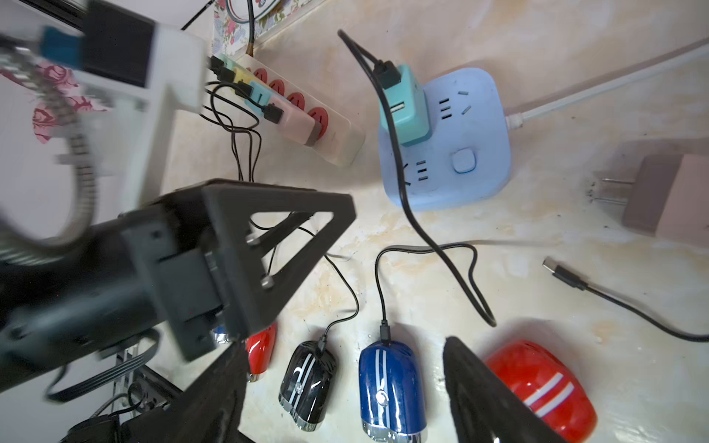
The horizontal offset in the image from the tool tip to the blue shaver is 3.6 cm right.
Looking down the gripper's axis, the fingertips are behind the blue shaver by 6.0 cm.
